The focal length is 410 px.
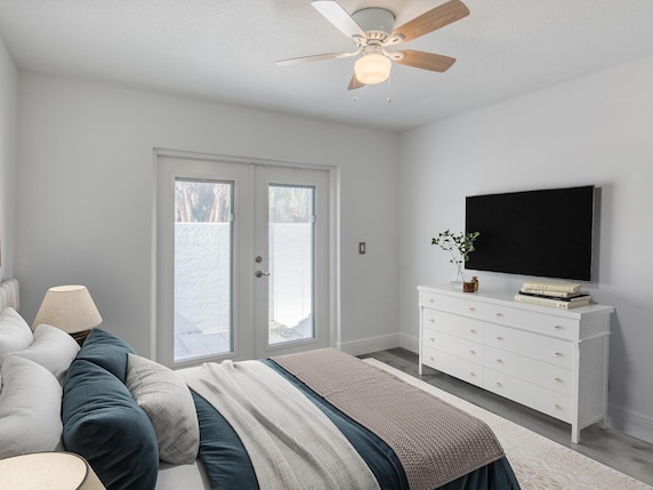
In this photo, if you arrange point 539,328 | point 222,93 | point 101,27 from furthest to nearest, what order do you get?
1. point 222,93
2. point 539,328
3. point 101,27

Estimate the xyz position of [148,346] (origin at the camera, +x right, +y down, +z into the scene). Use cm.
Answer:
(-143, 82, 325)

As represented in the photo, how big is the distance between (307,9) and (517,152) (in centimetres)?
221

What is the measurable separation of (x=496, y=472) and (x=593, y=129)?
2472mm

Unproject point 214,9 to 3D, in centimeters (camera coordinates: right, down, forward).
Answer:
(-57, -119, 204)

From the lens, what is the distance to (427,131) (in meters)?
4.25

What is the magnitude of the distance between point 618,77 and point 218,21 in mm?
2612

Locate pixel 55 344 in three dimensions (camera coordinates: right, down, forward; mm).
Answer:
(-1125, 412, 1665)

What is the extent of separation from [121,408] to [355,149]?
3.56 m

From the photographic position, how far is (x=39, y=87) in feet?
9.39

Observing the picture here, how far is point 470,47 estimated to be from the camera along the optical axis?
8.17 feet

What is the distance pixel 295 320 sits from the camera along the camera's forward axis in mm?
4134

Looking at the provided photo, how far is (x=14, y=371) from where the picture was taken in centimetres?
129

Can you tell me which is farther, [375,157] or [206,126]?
[375,157]

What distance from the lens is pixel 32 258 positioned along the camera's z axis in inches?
112

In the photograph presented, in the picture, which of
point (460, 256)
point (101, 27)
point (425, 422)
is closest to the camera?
point (425, 422)

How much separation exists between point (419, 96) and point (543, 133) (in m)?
1.01

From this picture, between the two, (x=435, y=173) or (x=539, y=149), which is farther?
(x=435, y=173)

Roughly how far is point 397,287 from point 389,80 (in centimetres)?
237

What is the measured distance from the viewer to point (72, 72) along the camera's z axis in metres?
2.84

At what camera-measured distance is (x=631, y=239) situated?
8.97 feet

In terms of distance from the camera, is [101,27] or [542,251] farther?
[542,251]

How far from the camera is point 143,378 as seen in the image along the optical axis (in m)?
1.60
